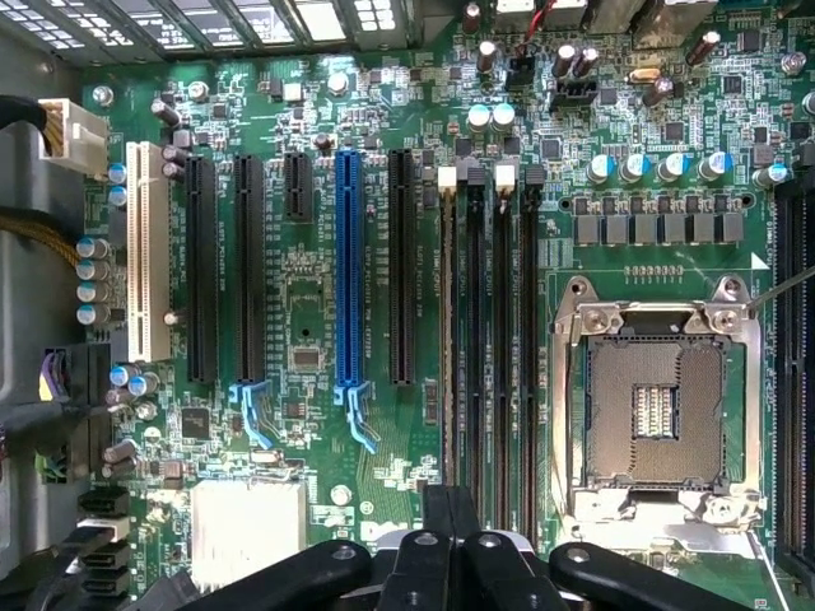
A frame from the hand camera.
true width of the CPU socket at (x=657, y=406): 0.08 meters
